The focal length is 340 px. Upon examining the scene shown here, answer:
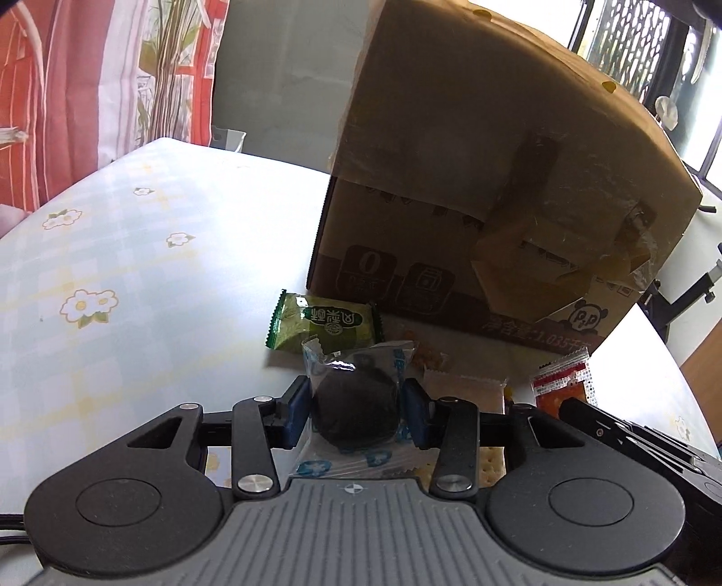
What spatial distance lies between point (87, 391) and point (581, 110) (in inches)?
12.83

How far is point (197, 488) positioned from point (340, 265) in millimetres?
188

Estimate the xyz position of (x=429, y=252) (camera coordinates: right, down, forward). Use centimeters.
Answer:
(5.0, -3.5, 22.0)

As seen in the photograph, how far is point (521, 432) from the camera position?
0.255 feet

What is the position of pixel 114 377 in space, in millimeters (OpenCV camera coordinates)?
(-136, 41, 154)

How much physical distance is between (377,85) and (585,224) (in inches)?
6.44

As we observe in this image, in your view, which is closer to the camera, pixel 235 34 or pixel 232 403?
pixel 232 403

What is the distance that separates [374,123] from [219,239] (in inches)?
6.75

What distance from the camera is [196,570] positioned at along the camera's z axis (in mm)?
36

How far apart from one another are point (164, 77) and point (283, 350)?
1.826ft

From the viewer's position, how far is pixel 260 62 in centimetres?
108.0

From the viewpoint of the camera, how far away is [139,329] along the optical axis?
7.21 inches

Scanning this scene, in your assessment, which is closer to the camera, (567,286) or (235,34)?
(567,286)

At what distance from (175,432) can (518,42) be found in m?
0.229

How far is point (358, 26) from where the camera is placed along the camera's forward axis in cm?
101.0

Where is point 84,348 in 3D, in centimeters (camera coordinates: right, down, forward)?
(-16.6, 2.7, 15.8)

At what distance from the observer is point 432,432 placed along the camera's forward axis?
0.100 metres

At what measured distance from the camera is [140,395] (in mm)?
153

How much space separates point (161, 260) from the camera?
23.4 cm

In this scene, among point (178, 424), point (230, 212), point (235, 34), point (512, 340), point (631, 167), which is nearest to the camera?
point (178, 424)

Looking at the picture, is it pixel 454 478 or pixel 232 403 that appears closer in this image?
pixel 454 478

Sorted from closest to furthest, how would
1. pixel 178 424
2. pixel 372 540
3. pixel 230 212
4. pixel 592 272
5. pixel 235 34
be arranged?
1. pixel 372 540
2. pixel 178 424
3. pixel 592 272
4. pixel 230 212
5. pixel 235 34

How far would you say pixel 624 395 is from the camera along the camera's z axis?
266 millimetres
